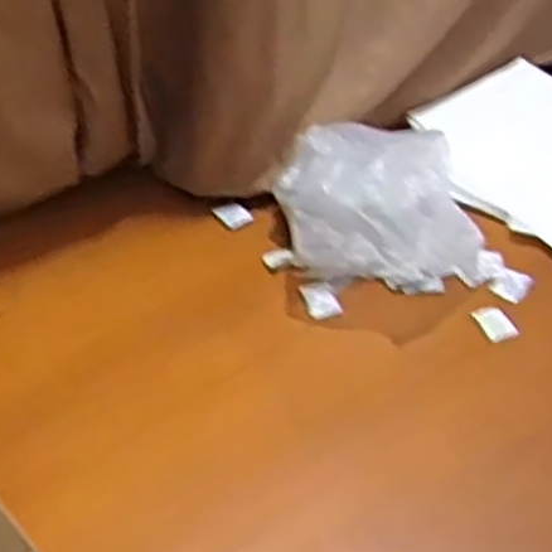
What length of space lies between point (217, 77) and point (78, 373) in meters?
0.31

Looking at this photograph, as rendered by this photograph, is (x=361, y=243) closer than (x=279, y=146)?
Yes

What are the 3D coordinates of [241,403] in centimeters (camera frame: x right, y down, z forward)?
(-3.0, 11.4, 87.6)

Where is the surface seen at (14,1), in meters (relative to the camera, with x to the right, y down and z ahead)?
(-0.225, -0.238, 0.819)

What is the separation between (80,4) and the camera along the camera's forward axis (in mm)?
842

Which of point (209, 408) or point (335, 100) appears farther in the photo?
point (335, 100)

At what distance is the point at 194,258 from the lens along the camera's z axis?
960 mm

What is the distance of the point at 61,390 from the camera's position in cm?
90.2

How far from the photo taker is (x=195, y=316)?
91.6cm

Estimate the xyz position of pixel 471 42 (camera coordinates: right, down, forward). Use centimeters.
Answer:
(24.7, -29.5, 115.7)

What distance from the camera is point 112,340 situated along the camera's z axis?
3.000 feet

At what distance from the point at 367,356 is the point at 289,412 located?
3.50 inches

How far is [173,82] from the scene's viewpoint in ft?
3.14

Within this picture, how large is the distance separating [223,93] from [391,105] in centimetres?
21.7

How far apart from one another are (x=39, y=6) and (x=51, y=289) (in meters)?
0.27

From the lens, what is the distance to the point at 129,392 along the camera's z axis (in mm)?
897

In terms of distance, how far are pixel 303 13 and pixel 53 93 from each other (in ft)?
0.82

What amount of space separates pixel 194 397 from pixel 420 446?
209 mm

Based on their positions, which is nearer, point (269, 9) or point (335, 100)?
point (269, 9)

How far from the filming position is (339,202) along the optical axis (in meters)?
0.87

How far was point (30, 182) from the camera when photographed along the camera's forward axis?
96.0cm
